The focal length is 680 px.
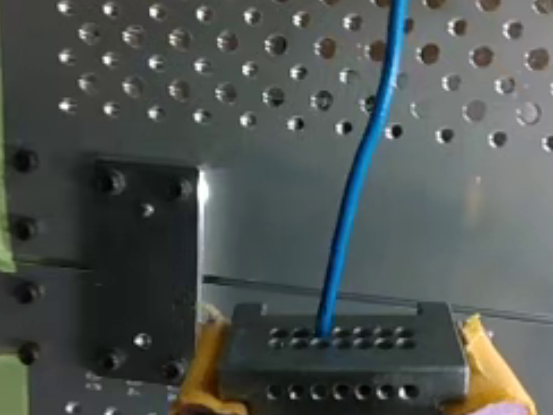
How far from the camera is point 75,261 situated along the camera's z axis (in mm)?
316

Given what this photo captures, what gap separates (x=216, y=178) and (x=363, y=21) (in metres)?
0.087

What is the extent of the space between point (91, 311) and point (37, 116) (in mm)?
88

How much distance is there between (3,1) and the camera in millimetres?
304

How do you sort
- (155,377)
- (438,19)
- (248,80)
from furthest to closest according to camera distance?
(155,377) → (248,80) → (438,19)

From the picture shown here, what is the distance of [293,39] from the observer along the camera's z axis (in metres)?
0.274

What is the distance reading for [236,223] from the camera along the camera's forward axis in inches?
11.50

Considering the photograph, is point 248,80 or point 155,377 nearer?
point 248,80

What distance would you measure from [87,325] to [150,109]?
10.3 cm

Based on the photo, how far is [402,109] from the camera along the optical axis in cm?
26.7

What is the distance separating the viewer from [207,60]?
284 mm

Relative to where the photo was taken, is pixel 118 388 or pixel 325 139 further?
pixel 118 388

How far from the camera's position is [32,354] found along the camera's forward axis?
0.322 m

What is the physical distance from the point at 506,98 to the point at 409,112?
1.45 inches

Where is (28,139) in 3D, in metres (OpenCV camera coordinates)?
(-0.108, -0.029, 0.311)

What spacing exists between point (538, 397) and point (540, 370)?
1.2cm

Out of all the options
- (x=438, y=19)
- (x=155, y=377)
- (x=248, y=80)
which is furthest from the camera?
(x=155, y=377)

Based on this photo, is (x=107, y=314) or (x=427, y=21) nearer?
(x=427, y=21)

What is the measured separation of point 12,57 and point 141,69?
5.9cm

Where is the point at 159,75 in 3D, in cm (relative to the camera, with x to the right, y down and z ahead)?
(-4.8, -5.4, 29.1)

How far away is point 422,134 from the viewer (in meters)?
0.266

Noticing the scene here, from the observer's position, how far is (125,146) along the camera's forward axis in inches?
11.79

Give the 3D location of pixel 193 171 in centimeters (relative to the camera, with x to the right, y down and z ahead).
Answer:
(-3.4, -1.5, 28.8)
